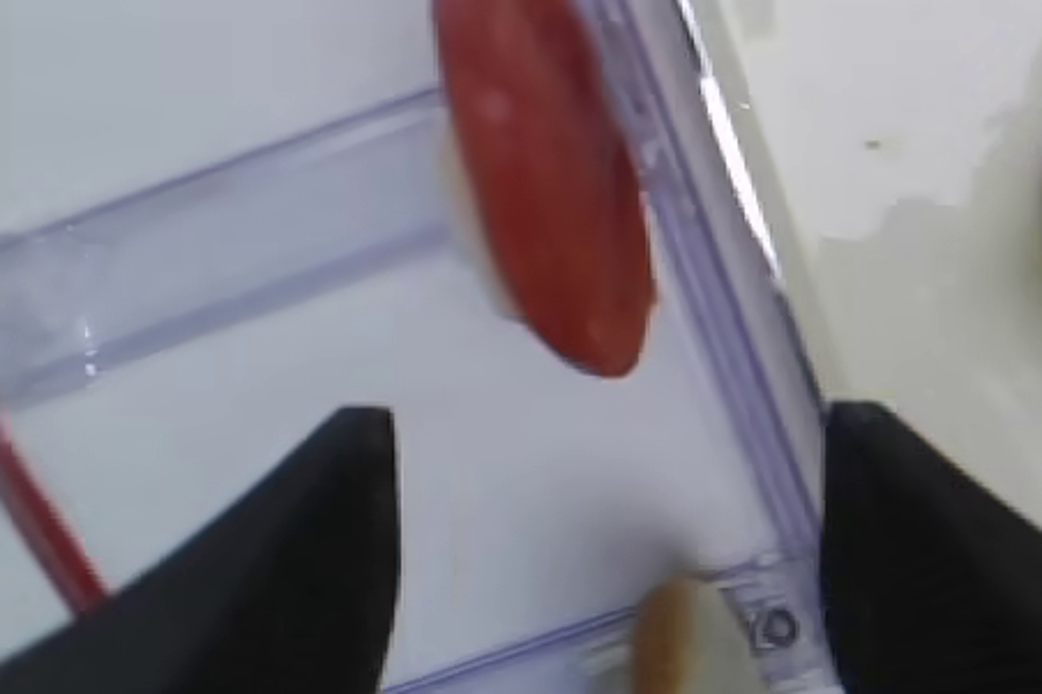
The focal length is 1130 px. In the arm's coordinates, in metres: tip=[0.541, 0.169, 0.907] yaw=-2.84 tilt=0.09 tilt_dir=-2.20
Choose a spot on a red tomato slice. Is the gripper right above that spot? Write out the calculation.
Red tomato slice: pixel (542, 146)
Going straight down, the gripper lands at: (576, 268)
Error right in the picture ≈ -0.005 m
Error up in the picture ≈ 0.020 m
Picture right, in the arm's axes = (cos(yaw), sin(yaw)) = (cos(-2.84), sin(-2.84)) = (-0.955, -0.297)
Picture up, in the arm's axes = (-sin(yaw), cos(yaw)) = (0.297, -0.955)
Move = error right × picture right + error up × picture up = -0.005 × (-0.955, -0.297) + 0.020 × (0.297, -0.955) = (0.011, -0.018) m
New position = tip + move = (0.541, 0.169) + (0.011, -0.018) = (0.552, 0.151) m
Distance to move = √(0.011² + (-0.018)²) = 0.021 m
Lined up (within 0.02 m)? 0.021 ≥ 0.02, so no
